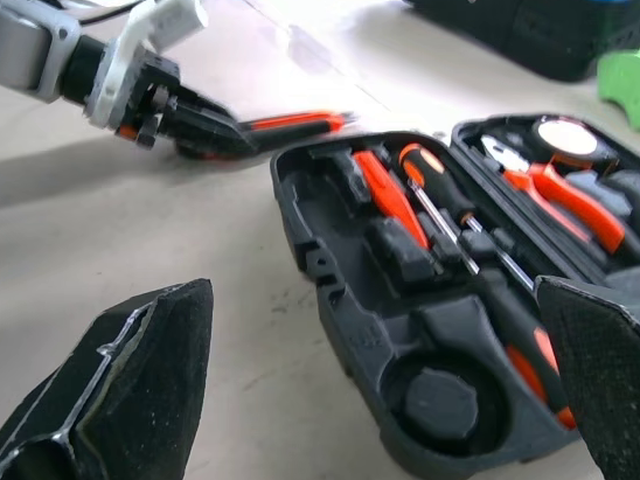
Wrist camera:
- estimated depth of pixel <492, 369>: 20.9 centimetres
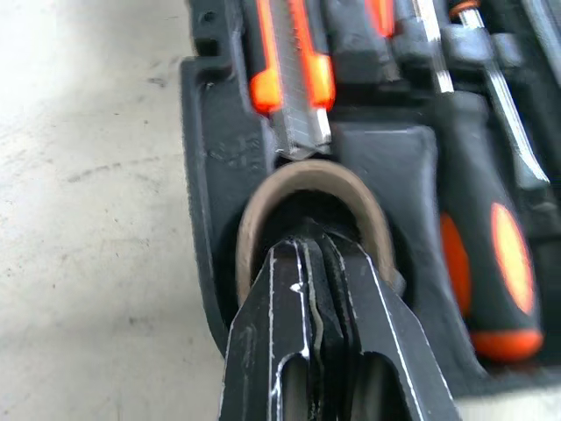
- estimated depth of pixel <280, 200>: 9.5 centimetres
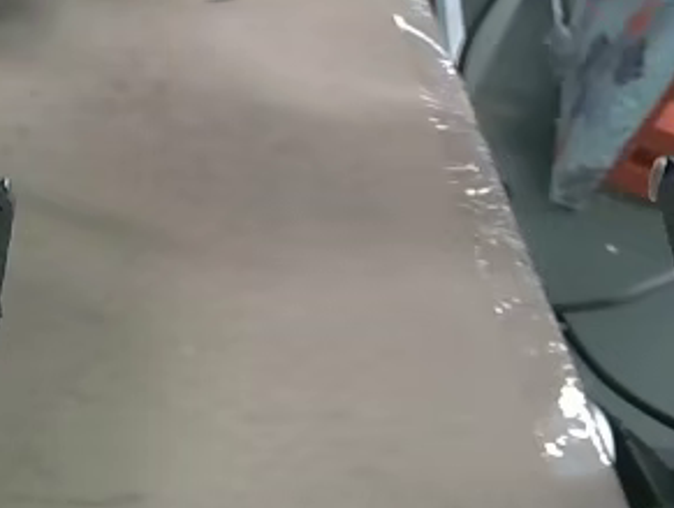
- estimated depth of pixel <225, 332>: 26.7 centimetres
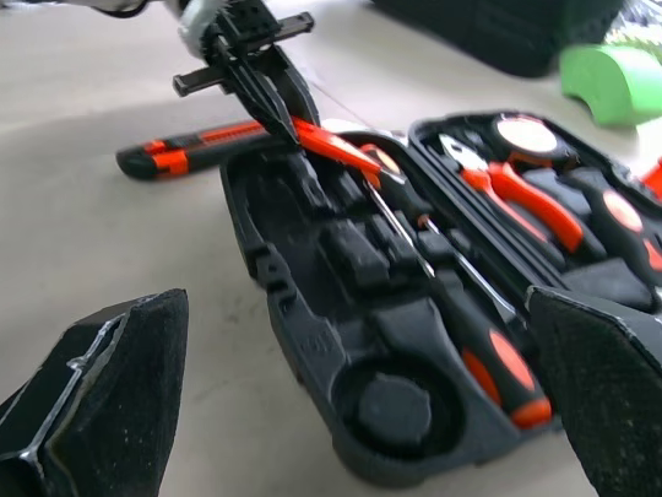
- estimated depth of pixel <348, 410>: 20.6 centimetres
